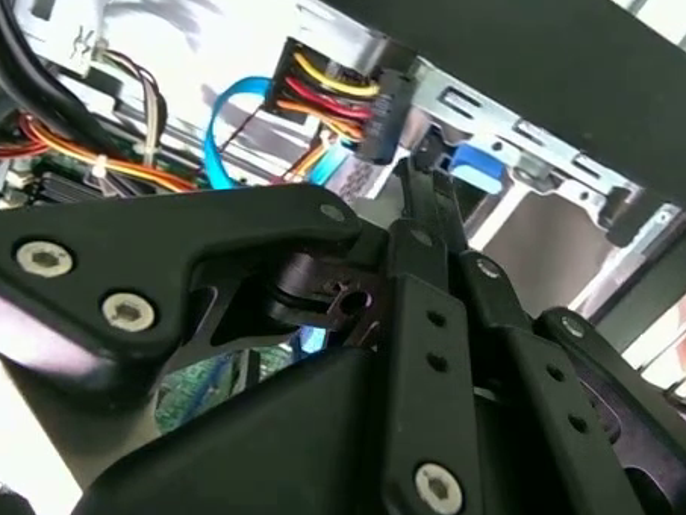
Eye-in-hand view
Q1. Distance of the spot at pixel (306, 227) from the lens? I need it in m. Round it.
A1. Roughly 0.11 m.

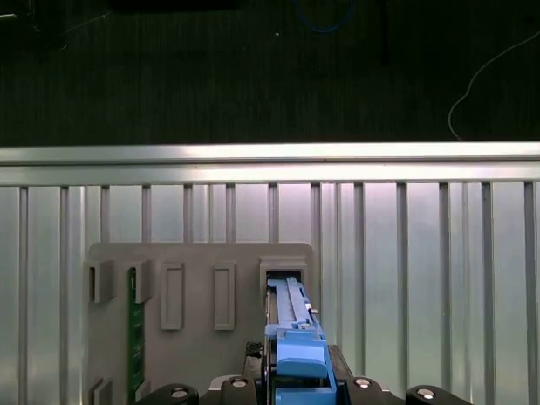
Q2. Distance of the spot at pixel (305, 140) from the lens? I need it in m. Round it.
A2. Roughly 1.15 m.

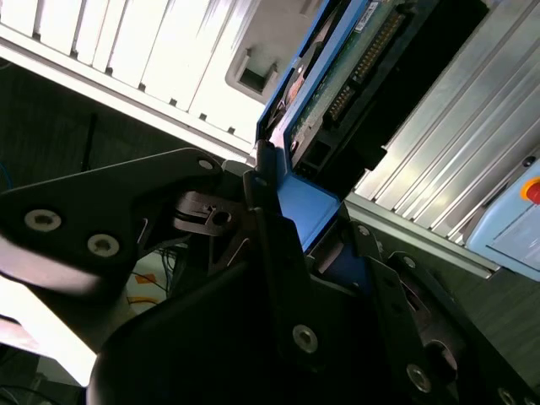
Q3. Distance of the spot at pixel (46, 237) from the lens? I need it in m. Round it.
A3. Roughly 0.06 m.

